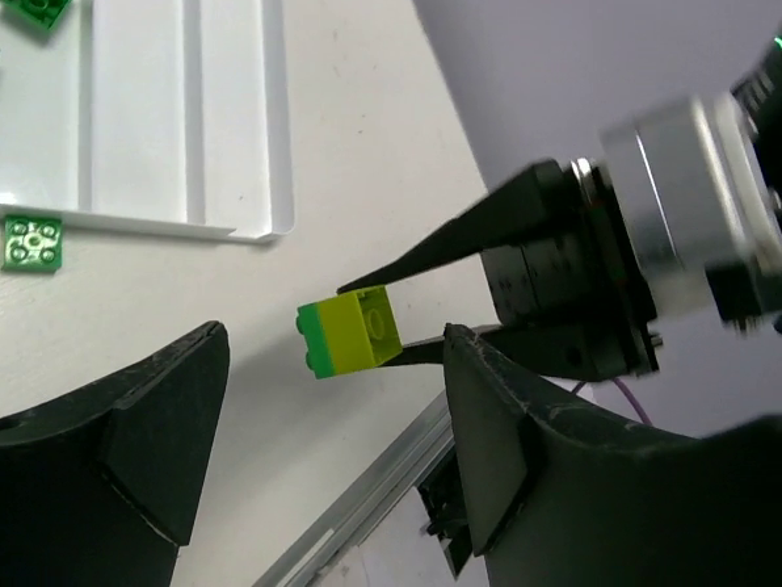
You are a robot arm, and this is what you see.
(1) If you had to point to where the green lego near (30, 248) is, would you point left or right of centre?
(1) right
(2) left
Solution: 2
(2) If the picture were mirrored vertically, on which side of the yellow-green lego near (352, 338) would the green lego near (30, 248) show up, left or right?
(1) right
(2) left
Solution: 2
(3) To bring the camera into contact with one of the green lego near (30, 248) or the yellow-green lego near (352, 338), which needs more travel?
(1) the yellow-green lego
(2) the green lego
Solution: 2
